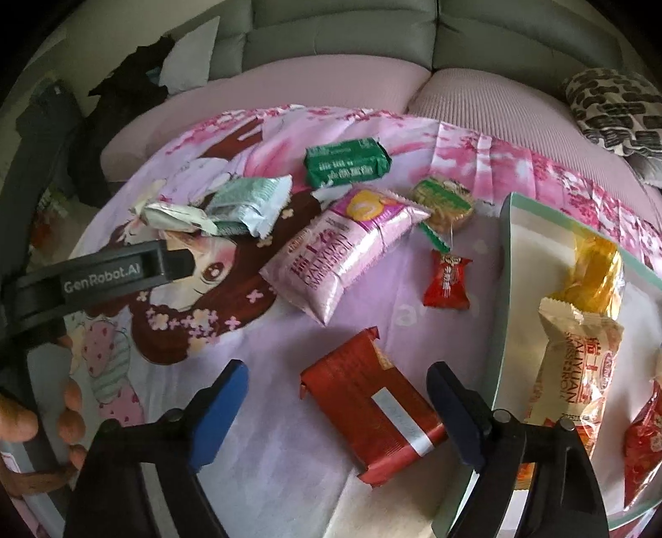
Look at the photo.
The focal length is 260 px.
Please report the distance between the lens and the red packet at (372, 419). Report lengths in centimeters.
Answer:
10.1 cm
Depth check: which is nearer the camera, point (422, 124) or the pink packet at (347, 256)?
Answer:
the pink packet at (347, 256)
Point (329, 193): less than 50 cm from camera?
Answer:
yes
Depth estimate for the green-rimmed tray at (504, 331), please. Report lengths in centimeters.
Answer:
10.8 cm
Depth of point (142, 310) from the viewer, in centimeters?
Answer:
18.2 cm
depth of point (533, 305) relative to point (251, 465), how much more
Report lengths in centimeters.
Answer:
2.5 cm
